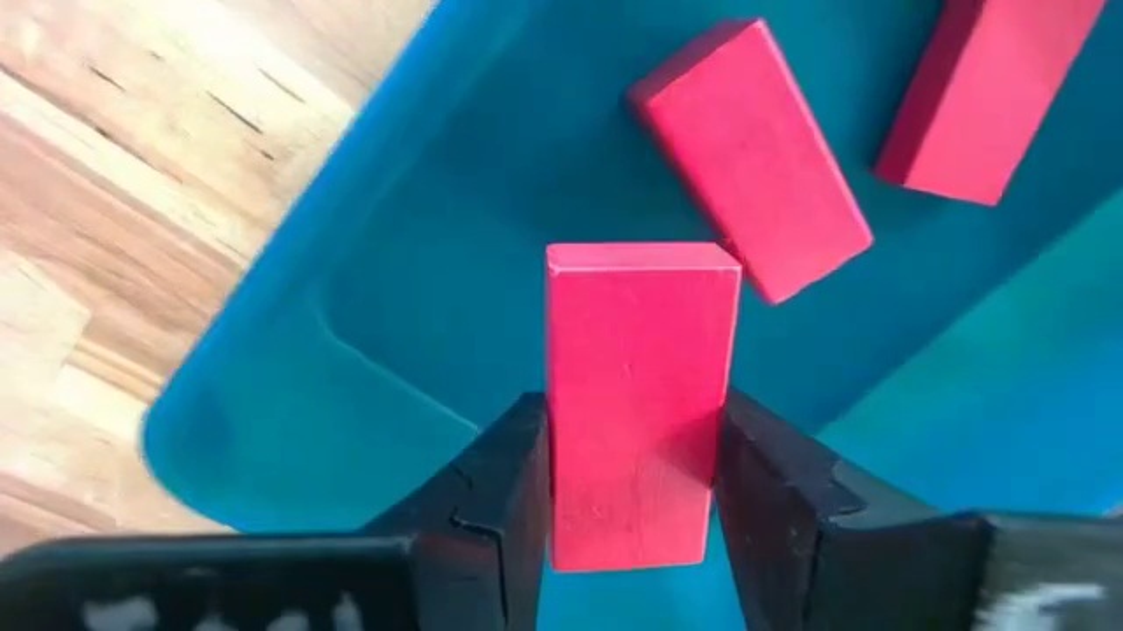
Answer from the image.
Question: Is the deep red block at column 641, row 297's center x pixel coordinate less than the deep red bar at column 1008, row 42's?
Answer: yes

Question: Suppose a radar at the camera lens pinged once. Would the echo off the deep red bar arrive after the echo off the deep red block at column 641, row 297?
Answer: yes

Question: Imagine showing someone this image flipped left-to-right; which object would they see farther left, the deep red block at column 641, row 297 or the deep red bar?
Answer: the deep red bar

